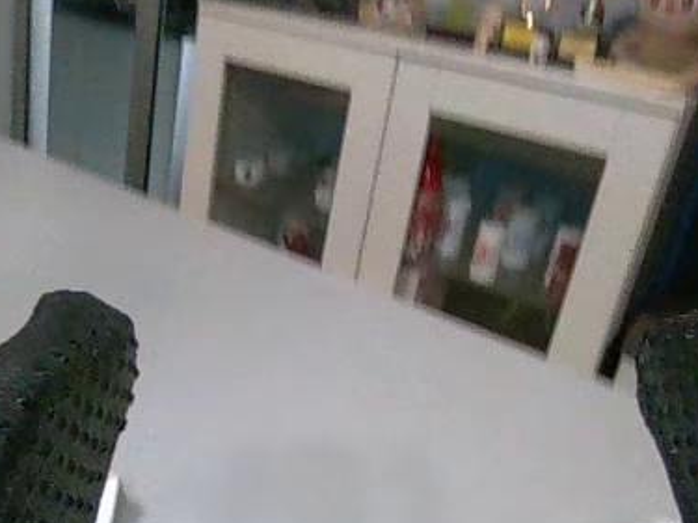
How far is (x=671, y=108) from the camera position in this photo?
0.866 m

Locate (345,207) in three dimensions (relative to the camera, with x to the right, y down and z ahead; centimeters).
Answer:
(-0.8, -8.0, 110.0)

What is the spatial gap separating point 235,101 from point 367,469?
900 millimetres

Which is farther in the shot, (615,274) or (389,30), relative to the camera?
(389,30)

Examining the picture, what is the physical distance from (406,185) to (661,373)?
957 millimetres

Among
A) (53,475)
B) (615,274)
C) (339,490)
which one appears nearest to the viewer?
(53,475)

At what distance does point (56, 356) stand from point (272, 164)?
116.8cm

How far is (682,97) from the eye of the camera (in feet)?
2.989

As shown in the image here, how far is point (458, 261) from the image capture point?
3.544 ft

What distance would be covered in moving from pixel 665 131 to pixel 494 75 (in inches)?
8.51

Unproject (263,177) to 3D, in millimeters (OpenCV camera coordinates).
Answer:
(-143, -139, 1243)

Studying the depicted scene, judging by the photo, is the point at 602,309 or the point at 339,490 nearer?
the point at 339,490

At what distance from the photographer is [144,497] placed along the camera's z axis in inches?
13.19

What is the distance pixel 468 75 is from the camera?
971mm

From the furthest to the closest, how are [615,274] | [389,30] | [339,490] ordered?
[389,30] → [615,274] → [339,490]

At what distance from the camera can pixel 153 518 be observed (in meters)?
0.325

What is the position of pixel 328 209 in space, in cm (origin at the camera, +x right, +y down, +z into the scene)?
(-3.5, -8.2, 118.0)

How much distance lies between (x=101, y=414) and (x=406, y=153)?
0.967 meters

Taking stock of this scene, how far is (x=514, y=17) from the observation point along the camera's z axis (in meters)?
1.207

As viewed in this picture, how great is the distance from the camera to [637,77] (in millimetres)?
997

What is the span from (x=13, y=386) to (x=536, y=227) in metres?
1.006

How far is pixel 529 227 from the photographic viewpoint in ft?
3.407

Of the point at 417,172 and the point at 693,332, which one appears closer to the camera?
the point at 693,332
